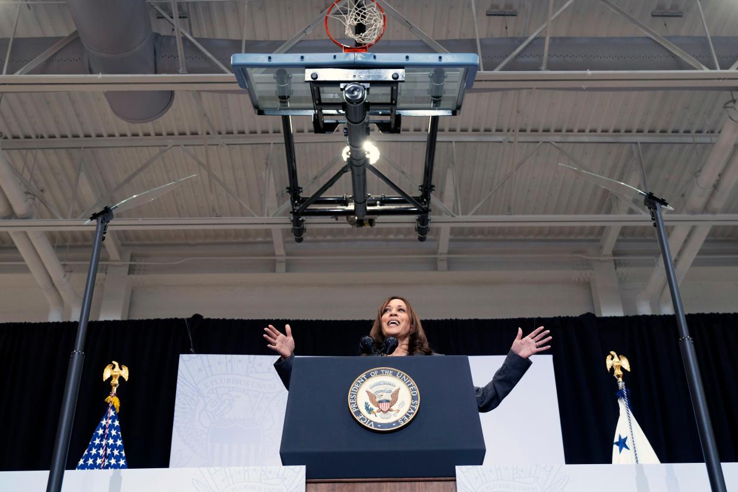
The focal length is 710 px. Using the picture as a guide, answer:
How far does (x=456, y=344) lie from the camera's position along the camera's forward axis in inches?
296

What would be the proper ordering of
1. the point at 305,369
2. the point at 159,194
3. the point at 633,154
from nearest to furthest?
the point at 305,369
the point at 159,194
the point at 633,154

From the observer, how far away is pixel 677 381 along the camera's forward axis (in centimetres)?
727

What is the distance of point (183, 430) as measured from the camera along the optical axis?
22.6 ft

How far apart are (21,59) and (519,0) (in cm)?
388

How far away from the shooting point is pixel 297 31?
6.06 metres

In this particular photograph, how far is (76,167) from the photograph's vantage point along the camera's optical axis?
23.9 ft

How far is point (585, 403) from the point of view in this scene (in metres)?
7.07

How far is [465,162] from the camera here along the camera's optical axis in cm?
739

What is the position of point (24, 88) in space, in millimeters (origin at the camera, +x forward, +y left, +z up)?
(4938, 2393, 1090)

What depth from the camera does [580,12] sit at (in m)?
5.93

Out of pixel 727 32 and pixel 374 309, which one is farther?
pixel 374 309

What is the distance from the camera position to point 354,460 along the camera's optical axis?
63.0 inches

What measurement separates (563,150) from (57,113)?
4.80m

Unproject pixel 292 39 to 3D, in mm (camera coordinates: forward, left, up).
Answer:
(4902, 530, 1422)

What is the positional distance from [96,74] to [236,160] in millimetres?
2570

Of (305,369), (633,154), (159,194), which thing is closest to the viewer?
(305,369)

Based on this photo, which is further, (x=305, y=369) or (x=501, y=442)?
(x=501, y=442)

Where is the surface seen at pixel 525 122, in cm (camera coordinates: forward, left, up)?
(690, -152, 120)

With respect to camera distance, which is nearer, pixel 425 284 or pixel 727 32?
pixel 727 32

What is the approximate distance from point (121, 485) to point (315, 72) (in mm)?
2008

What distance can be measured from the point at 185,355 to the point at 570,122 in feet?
14.7

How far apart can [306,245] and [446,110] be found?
514cm
